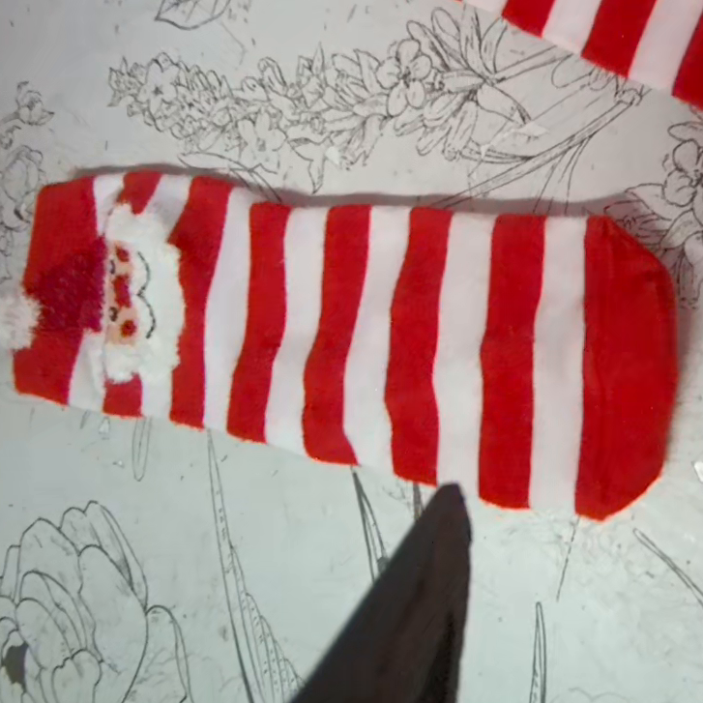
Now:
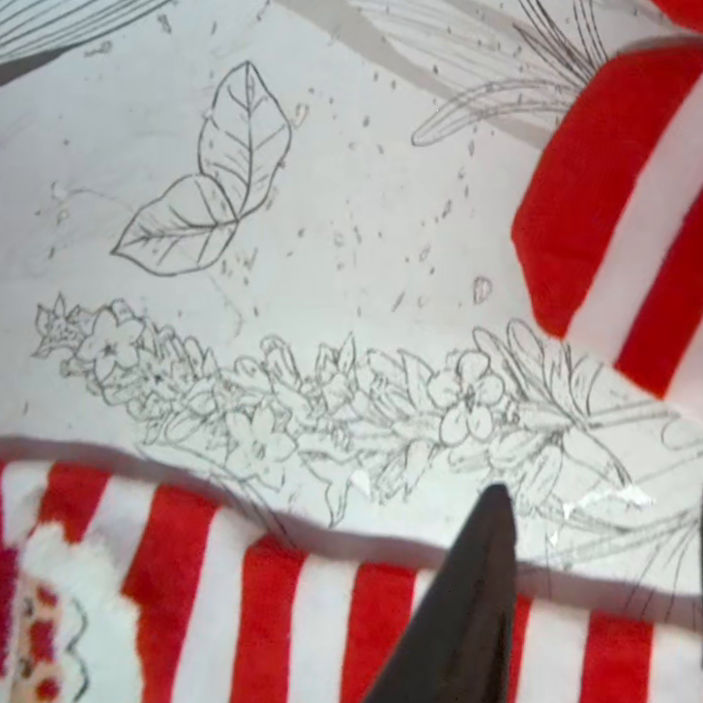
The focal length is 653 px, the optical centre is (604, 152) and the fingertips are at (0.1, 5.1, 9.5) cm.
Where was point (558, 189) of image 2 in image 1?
out of view
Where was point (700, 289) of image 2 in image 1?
out of view
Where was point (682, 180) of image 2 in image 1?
out of view
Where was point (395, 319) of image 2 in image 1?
[350, 26]
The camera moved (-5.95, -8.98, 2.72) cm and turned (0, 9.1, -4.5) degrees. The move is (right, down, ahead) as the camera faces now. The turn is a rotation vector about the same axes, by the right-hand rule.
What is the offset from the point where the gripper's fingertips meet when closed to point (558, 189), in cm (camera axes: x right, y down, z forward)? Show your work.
Same point in image 1: out of view, so can't triangulate
Depth ≈ 16.3 cm
Right of the camera = (x − centre x) × depth / focal length = (558 − 604) × 16.3 / 653 = -1.1 cm
Down from the camera = (y − centre y) × depth / focal length = (189 − 152) × 16.3 / 653 = 0.9 cm
Offset = (right, down, depth) − fingertips = (-1.1, 0.9, 16.3) − (0.1, 5.1, 9.5) = (-1.2, -4.2, 6.8) cm
Between the fingers? no
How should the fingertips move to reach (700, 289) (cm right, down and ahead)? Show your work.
Same point in image 1: out of view, so can't triangulate
Depth ≈ 15.7 cm
Right of the camera ≈ 2.3 cm
Down from the camera ≈ 3.1 cm
Offset = (right, down, depth) − fingertips = (2.3, 3.1, 15.7) − (0.1, 5.1, 9.5) = (2.2, -2.0, 6.2) cm
Between the fingers? no
